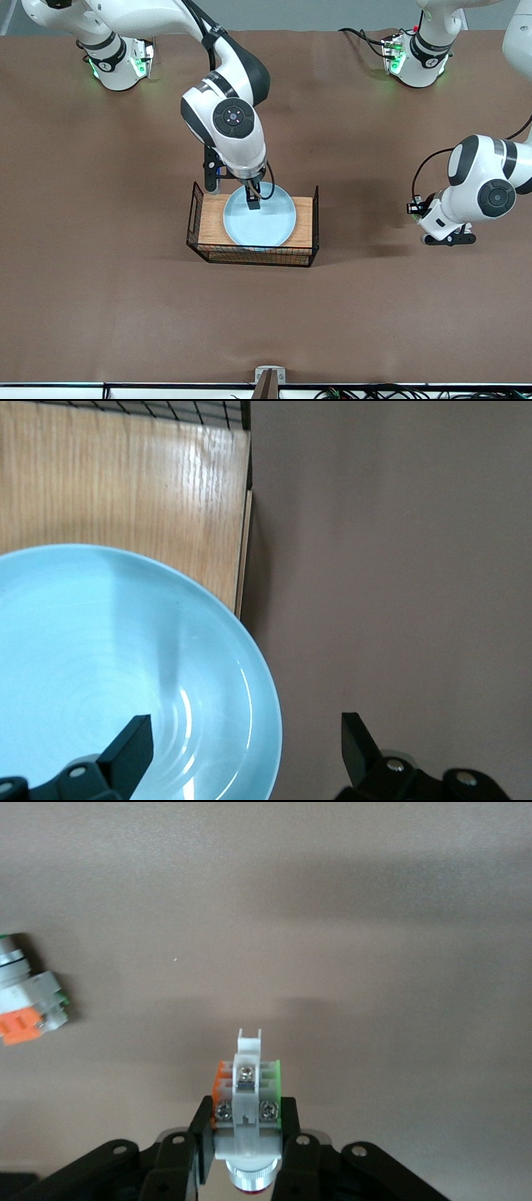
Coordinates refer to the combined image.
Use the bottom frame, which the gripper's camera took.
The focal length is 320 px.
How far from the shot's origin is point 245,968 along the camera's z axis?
8.07 inches

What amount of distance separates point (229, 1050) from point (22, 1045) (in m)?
0.151

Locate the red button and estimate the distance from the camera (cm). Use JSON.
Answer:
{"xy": [248, 1085], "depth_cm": 13.3}

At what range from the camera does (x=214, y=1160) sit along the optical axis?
0.274 m

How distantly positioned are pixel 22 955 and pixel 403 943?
240 millimetres

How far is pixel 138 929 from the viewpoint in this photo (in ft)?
0.646

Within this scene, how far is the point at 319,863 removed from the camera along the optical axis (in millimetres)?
180

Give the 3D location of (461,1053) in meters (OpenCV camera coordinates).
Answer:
(0.136, 0.034, 0.227)

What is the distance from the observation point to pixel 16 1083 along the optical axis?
245 mm

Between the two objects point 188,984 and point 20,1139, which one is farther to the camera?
point 20,1139

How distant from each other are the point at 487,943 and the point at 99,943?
0.240 m

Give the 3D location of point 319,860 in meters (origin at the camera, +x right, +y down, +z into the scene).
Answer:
(0.029, -0.081, 0.180)

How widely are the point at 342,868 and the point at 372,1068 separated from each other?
0.456ft

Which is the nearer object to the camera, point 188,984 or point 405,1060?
point 188,984

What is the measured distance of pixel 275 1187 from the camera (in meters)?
0.086

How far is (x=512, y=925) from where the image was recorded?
191 millimetres

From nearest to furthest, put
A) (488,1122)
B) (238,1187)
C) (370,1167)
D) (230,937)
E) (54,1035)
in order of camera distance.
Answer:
1. (370,1167)
2. (238,1187)
3. (230,937)
4. (54,1035)
5. (488,1122)

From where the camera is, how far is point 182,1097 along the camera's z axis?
24.7 centimetres
